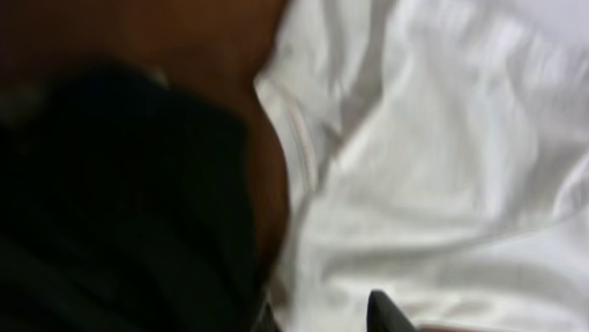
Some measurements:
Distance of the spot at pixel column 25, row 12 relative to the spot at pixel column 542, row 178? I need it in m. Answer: approx 0.397 metres
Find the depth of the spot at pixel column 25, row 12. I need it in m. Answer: The camera is 0.299 metres from the spot at pixel column 25, row 12.
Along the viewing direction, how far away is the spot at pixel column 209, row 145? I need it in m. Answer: About 0.256 metres.
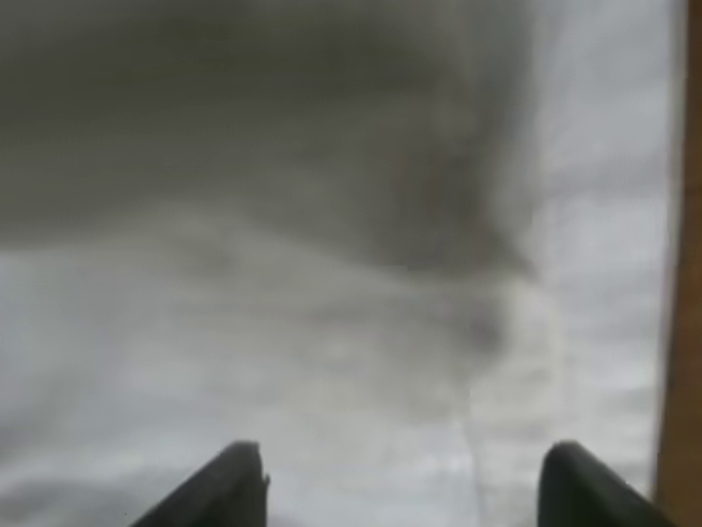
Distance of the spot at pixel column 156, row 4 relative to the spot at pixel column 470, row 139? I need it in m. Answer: approx 0.060 metres
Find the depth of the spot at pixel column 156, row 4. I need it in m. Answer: The camera is 0.111 metres from the spot at pixel column 156, row 4.
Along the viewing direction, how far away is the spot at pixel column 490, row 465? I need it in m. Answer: About 0.132 metres.
